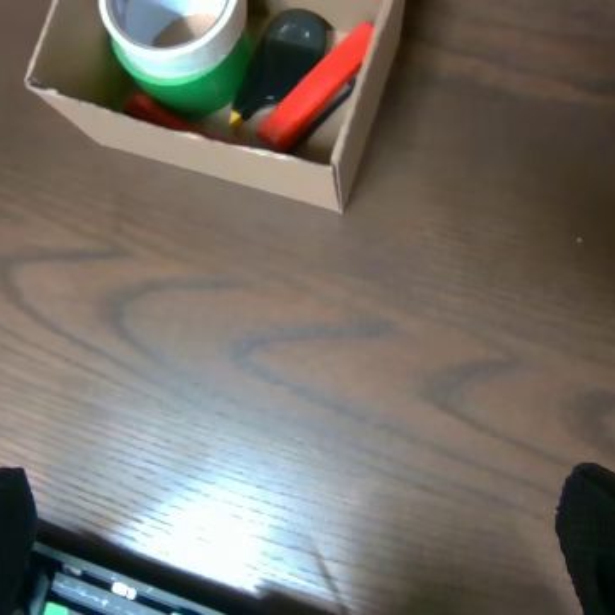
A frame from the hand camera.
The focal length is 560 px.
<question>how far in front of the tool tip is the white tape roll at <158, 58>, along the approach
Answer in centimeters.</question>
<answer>Around 26.5 cm to go.</answer>
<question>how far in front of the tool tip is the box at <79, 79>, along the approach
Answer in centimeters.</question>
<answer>Around 31.6 cm to go.</answer>
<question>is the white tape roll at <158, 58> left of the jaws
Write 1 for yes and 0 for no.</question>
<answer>1</answer>
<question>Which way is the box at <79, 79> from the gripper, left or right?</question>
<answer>I'd say left.</answer>
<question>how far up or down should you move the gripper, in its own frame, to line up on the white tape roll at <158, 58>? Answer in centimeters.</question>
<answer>It's 6.8 cm up in the gripper's frame.</answer>
